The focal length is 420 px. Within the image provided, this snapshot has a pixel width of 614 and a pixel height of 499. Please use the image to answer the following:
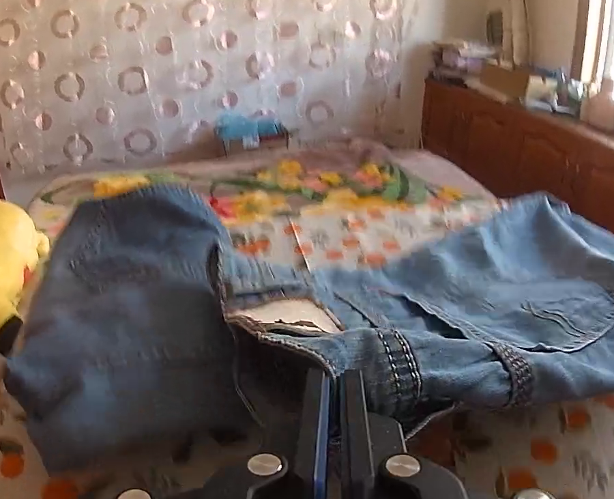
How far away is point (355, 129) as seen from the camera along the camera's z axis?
7.157 ft

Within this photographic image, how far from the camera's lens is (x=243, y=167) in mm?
1356

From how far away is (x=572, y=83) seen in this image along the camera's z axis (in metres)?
1.577

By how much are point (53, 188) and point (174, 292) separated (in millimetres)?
1162

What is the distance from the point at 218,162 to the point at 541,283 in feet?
4.024

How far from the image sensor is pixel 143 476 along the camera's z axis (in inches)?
8.23

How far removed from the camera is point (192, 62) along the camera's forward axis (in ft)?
5.939

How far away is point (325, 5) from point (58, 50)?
1298mm

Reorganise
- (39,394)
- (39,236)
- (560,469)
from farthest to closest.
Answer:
(39,236), (560,469), (39,394)

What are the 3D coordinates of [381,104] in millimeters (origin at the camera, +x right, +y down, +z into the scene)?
(392, -789, 2156)

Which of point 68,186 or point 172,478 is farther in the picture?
point 68,186

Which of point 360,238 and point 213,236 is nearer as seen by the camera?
point 213,236

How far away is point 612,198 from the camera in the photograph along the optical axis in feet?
3.964

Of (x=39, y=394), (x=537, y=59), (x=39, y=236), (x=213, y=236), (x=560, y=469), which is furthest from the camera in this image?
(x=537, y=59)

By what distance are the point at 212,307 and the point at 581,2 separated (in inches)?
85.57

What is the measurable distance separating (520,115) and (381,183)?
2.722 feet

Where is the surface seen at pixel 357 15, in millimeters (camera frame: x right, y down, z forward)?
(233, -1189, 1886)

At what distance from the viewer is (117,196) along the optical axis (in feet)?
1.217

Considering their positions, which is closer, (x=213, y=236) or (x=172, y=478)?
(x=172, y=478)

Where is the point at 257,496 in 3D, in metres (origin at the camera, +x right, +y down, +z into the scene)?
(-0.009, 0.043, 0.064)

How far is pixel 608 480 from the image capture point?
0.631 feet

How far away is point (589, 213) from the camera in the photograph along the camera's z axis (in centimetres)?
131.7

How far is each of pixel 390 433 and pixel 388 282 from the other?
0.828 feet
